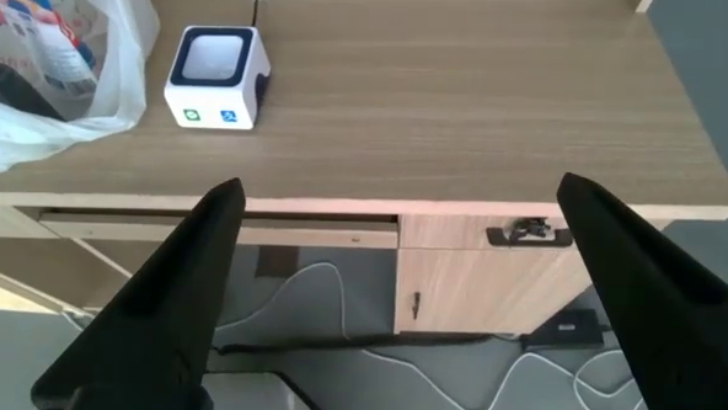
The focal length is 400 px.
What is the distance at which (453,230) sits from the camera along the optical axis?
0.514 meters

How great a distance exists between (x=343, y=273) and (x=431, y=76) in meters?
0.718

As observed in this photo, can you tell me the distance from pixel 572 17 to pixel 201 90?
1.740ft

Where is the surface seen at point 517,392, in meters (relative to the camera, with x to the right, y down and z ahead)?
(0.383, 0.469, 0.999)

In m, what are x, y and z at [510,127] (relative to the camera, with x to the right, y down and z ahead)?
(0.176, -0.093, 0.485)

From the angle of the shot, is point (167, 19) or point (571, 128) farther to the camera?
point (167, 19)

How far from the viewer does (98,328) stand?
72mm

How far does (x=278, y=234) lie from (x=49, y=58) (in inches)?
13.27

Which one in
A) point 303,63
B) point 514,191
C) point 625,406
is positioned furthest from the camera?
point 625,406

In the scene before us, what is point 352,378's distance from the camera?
1027 mm

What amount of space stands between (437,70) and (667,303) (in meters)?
0.505

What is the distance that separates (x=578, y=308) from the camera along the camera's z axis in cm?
108.8

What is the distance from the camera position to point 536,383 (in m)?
1.009

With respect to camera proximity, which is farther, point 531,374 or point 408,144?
point 531,374

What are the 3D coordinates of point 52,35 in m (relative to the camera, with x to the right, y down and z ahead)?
(-0.349, -0.190, 0.455)

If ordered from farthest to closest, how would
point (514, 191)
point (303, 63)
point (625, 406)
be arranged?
1. point (625, 406)
2. point (303, 63)
3. point (514, 191)

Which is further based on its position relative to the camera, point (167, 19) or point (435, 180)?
point (167, 19)

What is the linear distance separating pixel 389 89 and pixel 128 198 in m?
0.337

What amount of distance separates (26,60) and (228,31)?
0.290m

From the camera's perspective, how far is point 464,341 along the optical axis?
1066 millimetres

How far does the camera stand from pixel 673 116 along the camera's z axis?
491mm

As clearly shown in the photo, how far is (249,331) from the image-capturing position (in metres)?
1.063

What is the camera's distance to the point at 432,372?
1.031 metres
